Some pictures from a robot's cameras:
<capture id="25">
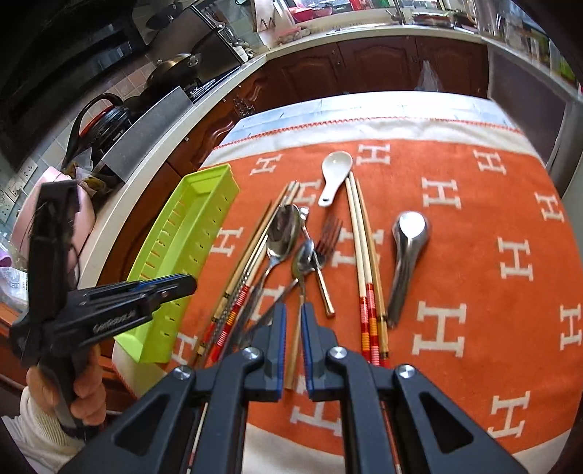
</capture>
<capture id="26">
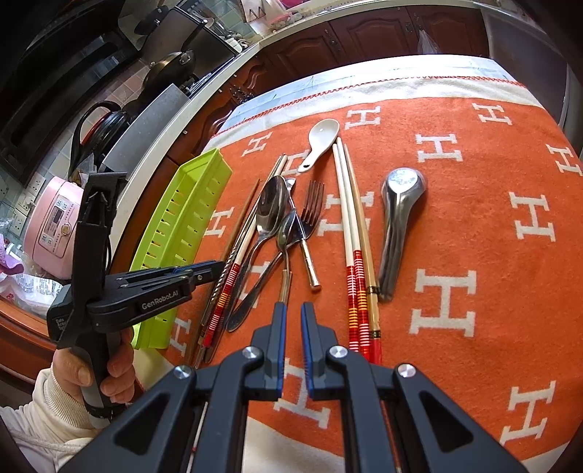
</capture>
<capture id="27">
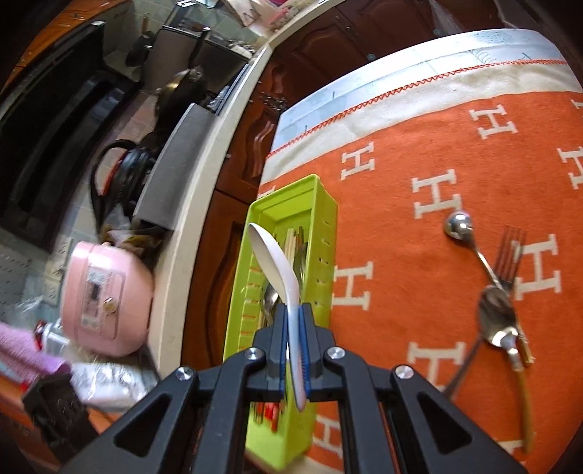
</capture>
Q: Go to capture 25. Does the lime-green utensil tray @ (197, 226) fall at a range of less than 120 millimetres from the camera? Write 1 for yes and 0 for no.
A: 0
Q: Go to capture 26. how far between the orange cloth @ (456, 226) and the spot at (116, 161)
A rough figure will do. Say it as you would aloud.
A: six hundred nineteen millimetres
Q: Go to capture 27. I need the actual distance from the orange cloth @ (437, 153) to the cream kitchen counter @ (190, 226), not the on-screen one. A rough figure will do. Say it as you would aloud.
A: three hundred seventy-seven millimetres
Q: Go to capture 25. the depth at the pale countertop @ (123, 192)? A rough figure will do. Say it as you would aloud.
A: three hundred fifty-three millimetres
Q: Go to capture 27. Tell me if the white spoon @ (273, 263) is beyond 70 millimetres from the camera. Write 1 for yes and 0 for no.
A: 1
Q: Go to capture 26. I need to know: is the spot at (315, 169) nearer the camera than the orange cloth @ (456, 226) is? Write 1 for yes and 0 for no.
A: 0
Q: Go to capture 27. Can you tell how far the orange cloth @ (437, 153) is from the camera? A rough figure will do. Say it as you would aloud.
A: one hundred seventy millimetres
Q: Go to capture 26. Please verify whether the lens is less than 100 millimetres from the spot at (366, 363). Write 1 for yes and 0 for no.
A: 1
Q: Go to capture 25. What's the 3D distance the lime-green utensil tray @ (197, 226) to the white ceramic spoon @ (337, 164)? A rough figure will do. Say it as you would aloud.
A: one hundred ninety-seven millimetres
